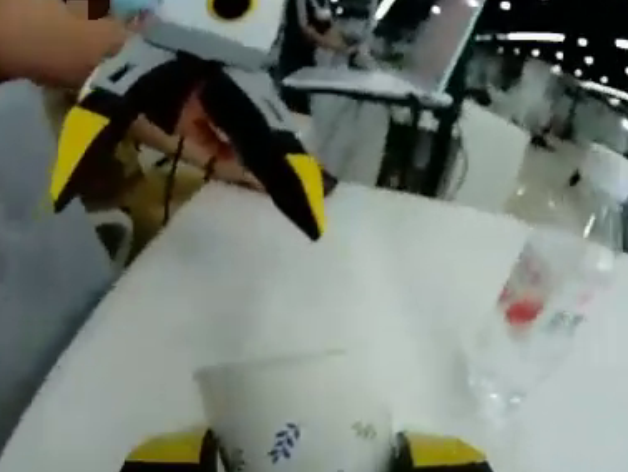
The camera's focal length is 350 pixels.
How do the spot at pixel [206, 50] and the spot at pixel [479, 216] compare, which is closer to the camera?

The spot at pixel [206, 50].

How do the spot at pixel [490, 403] and the spot at pixel [120, 258] compare, which is closer to the camera?

The spot at pixel [490, 403].

How do the spot at pixel [226, 253] and the spot at pixel [381, 83] compare, which is closer to the camera?

The spot at pixel [226, 253].

depth from camera for the spot at pixel [356, 447]
(Unit: m)

0.081 m.

